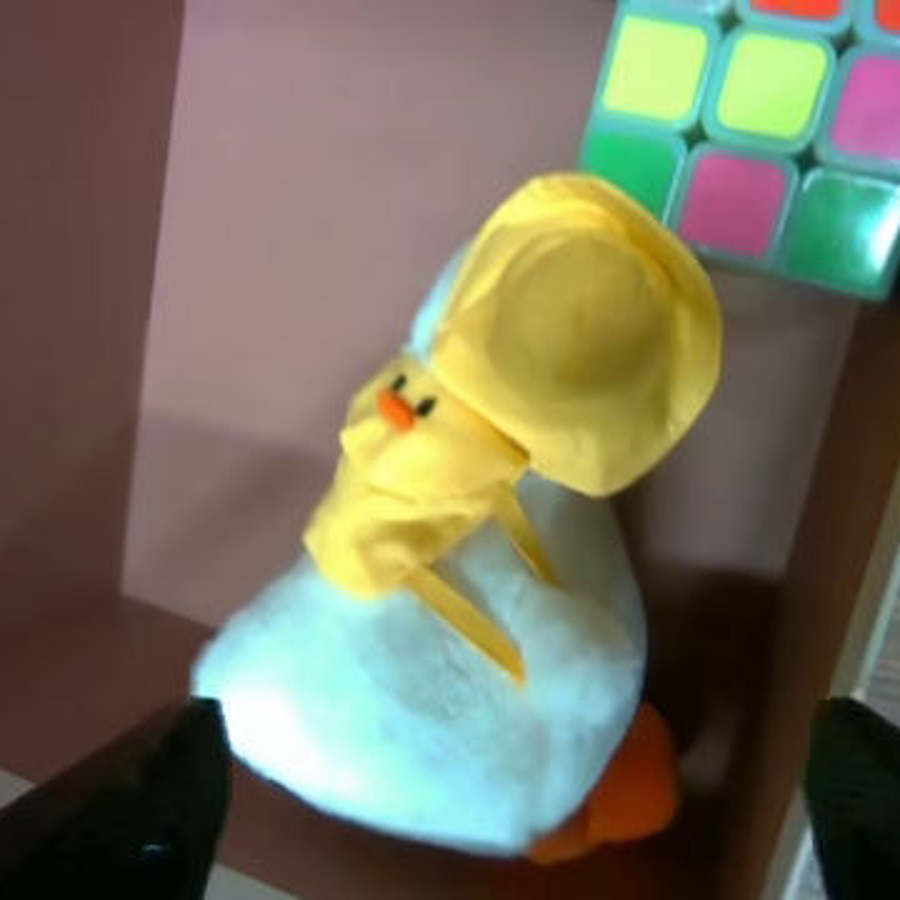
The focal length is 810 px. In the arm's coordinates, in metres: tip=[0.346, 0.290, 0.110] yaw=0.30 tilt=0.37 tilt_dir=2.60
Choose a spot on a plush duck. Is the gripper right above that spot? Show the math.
Plush duck: at (461, 576)
Spot straight below the gripper: (577, 595)
Error right in the picture ≈ -0.020 m
Error up in the picture ≈ 0.004 m
Picture right, in the arm's axes = (cos(yaw), sin(yaw)) = (cos(0.30), sin(0.30)) = (0.955, 0.296)
Picture up, in the arm's axes = (-sin(yaw), cos(yaw)) = (-0.296, 0.955)
Move = error right · picture right + error up · picture up = -0.020 · (0.955, 0.296) + 0.004 · (-0.296, 0.955) = (-0.020, -0.002) m
Goal = tip + move = (0.346, 0.290) + (-0.020, -0.002) = (0.326, 0.288) m
Length of the move = √((-0.020)² + (-0.002)²) = 0.02010 m
Lined up (within 0.02 m)? 0.02010 ≥ 0.02, so no
